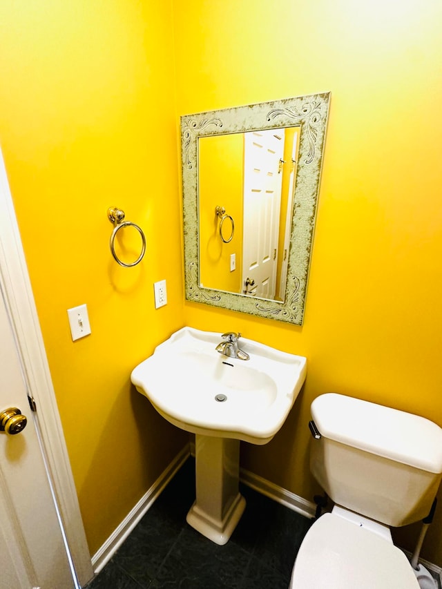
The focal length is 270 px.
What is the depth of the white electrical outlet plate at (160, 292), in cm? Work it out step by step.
Endpoints: (160, 280), (161, 307)
Actual size ≈ 12.4 cm
Apparent size = √((161 - 160)² + (307 - 280)²) = 27 px
Depth = focal length × actual size / apparent size = 270 × 12.4 / 27 = 124.0 cm
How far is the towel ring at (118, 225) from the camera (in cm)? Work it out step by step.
Endpoints: (122, 210), (126, 268)
Actual size ≈ 20.6 cm
Apparent size = √((126 - 122)² + (268 - 210)²) = 58 px
Depth = focal length × actual size / apparent size = 270 × 20.6 / 58 = 95.9 cm
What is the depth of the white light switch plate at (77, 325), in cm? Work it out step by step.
Endpoints: (76, 306), (82, 338)
Actual size ≈ 11.0 cm
Apparent size = √((82 - 76)² + (338 - 306)²) = 33 px
Depth = focal length × actual size / apparent size = 270 × 11.0 / 33 = 90.0 cm
